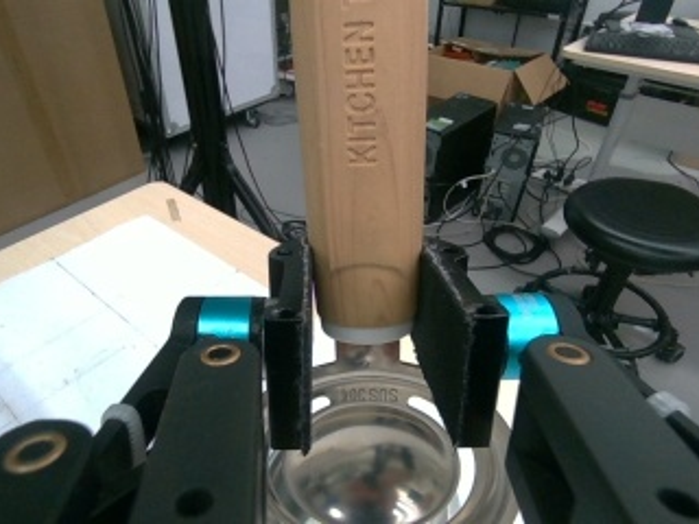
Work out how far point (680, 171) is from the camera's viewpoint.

Close to 206 centimeters.

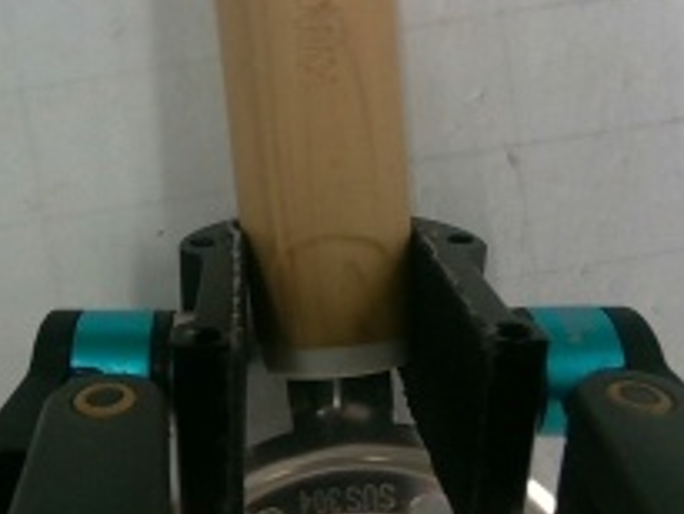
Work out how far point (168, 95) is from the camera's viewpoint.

Close to 10 centimeters.

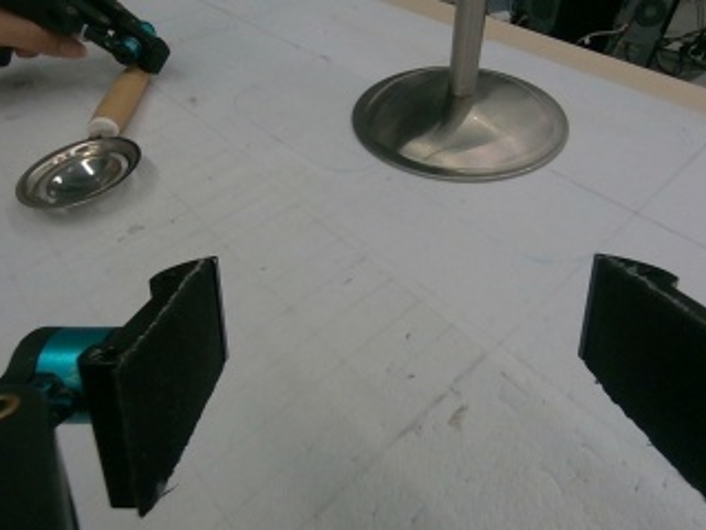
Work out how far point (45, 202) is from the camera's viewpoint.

Close to 28 centimeters.

